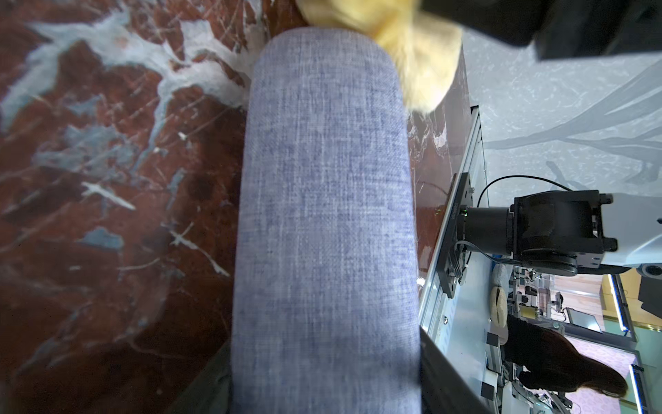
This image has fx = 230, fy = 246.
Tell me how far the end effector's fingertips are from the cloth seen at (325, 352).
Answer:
3.2 cm.
